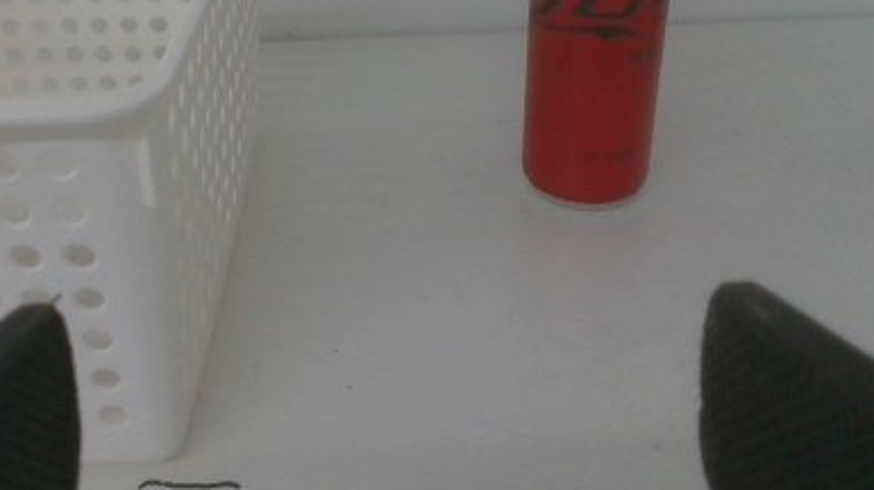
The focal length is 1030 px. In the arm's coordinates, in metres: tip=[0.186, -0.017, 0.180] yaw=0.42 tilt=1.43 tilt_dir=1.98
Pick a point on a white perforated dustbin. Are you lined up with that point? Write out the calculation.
White perforated dustbin: pixel (175, 150)
Where the gripper would land if lowered vertically: below the image
Gap right in the image ≈ -0.056 m
Gap up in the image ≈ 0.174 m
Image right, in the arm's axes = (cos(yaw), sin(yaw)) = (cos(0.42), sin(0.42)) = (0.913, 0.408)
Image up, in the arm's axes = (-sin(yaw), cos(yaw)) = (-0.408, 0.913)
Move = gap right * image right + gap up * image up = -0.056 * (0.913, 0.408) + 0.174 * (-0.408, 0.913) = (-0.122, 0.136) m
Goal = tip + move = (0.186, -0.017) + (-0.122, 0.136) = (0.064, 0.119) m
Length of the move = sqrt((-0.122)^2 + 0.136^2) = 0.183 m
Lined up (within 0.02 m)? 0.183 >= 0.02, so no
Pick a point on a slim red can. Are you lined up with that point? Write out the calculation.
Slim red can: pixel (602, 26)
Where the gripper would land if lowered vertically: below the image
Gap right in the image ≈ 0.097 m
Gap up in the image ≈ 0.282 m
Image right, in the arm's axes = (cos(yaw), sin(yaw)) = (cos(0.42), sin(0.42)) = (0.913, 0.408)
Image up, in the arm's axes = (-sin(yaw), cos(yaw)) = (-0.408, 0.913)
Move = gap right * image right + gap up * image up = 0.097 * (0.913, 0.408) + 0.282 * (-0.408, 0.913) = (-0.026, 0.297) m
Goal = tip + move = (0.186, -0.017) + (-0.026, 0.297) = (0.160, 0.280) m
Length of the move = sqrt((-0.026)^2 + 0.297^2) = 0.298 m
Lined up (within 0.02 m)? 0.298 >= 0.02, so no
